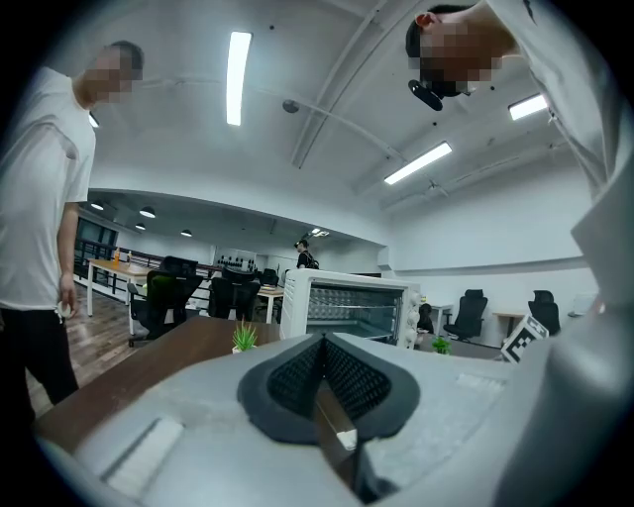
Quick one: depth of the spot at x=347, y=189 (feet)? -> 11.0 ft
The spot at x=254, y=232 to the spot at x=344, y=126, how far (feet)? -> 12.1 ft
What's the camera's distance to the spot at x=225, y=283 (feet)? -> 4.4 ft
